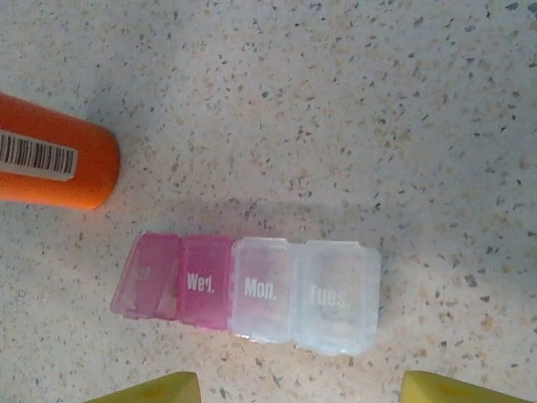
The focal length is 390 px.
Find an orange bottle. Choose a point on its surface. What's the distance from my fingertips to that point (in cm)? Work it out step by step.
Where the fingertips would meet: pixel (299, 391), depth: about 9.3 cm
Orange bottle: pixel (38, 155), depth: about 18.7 cm
Forward = object depth - fingertip depth = 18.7 - 9.3 = 9.4 cm
Right of the fingertips: about -12.4 cm
Down from the fingertips: about -7.8 cm
Straight-line distance = sqrt(forward^2 + right^2 + down^2) = sqrt(9.4^2 + (-12.4)^2 + (-7.8)^2) = 17.4 cm
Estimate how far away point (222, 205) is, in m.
0.19
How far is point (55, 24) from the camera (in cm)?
26.5
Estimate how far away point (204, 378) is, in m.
0.20
